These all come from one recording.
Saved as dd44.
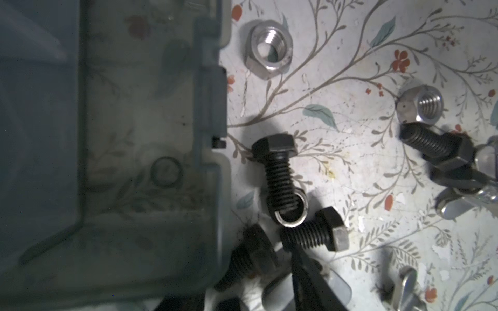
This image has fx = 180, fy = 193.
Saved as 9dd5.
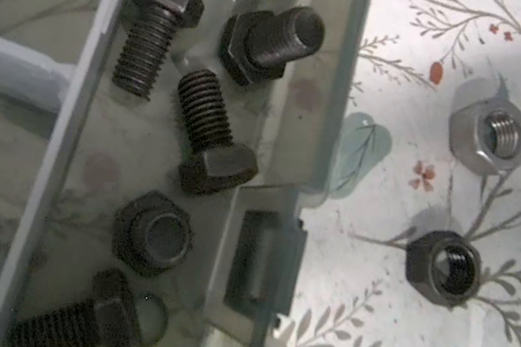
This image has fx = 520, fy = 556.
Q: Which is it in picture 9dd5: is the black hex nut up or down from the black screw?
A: down
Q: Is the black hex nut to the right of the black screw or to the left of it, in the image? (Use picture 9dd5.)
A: right
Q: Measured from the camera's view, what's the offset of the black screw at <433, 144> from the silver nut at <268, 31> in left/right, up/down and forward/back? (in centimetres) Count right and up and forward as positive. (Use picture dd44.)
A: (11.0, -5.4, 2.1)
